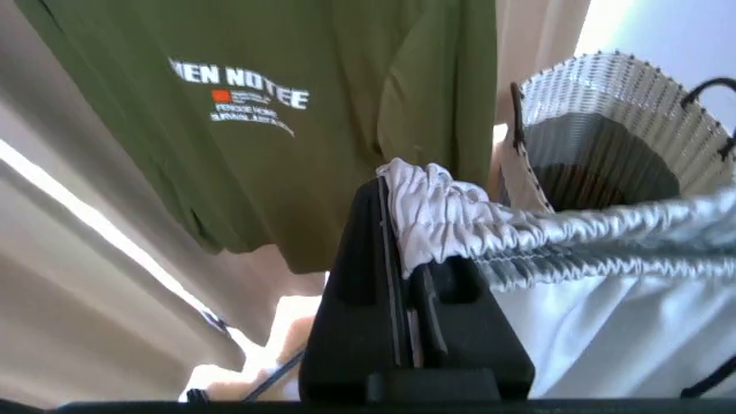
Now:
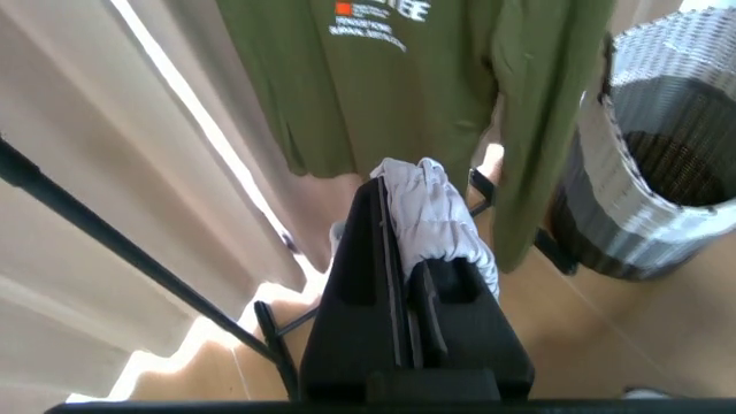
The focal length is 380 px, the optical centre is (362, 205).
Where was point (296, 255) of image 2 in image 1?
[229, 332]
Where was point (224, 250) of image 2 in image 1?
[142, 341]
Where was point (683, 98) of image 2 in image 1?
[591, 131]
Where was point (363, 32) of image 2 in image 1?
[248, 117]
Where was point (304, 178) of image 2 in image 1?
[220, 256]
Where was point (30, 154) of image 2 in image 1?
out of view
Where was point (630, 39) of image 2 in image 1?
[535, 84]
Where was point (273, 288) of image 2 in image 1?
[208, 370]
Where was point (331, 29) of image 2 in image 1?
[213, 116]
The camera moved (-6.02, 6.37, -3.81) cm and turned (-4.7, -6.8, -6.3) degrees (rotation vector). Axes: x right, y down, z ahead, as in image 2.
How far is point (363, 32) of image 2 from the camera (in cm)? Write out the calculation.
In image 1: (248, 117)
Lens distortion: small
Corrected for the turn = (248, 117) rotated by (4.7, 6.8, 6.3) degrees = (305, 77)
Parallax in x = 305 - 363 = -58 px
Pixels from centre = 305 - 362 = -57 px
Depth = (focal length * move right - pixels from centre * move ahead) / parallax = (380 * (-6.02) - (-57) * (-3.81)) / (-58) = (-2287.6 - 217.17) / (-58) = -2504.77 / (-58) = 43.2 cm
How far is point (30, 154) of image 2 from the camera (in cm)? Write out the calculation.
In image 1: out of view, so can't triangulate
Depth by eye ≈ 49.6 cm
